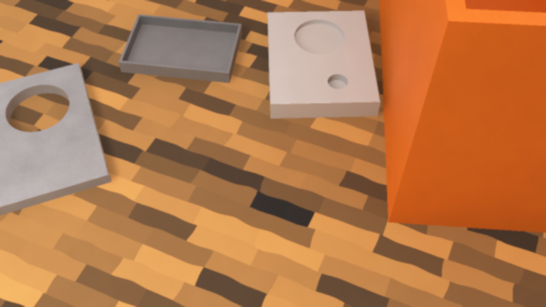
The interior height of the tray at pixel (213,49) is 8 mm.
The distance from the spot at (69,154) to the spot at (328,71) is 179 mm.
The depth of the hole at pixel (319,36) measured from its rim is 4 mm.
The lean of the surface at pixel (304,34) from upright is 90 degrees.
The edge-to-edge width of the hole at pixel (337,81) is 14 mm.
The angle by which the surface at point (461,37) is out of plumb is 0 degrees.
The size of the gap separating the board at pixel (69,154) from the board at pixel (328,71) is 111 mm.
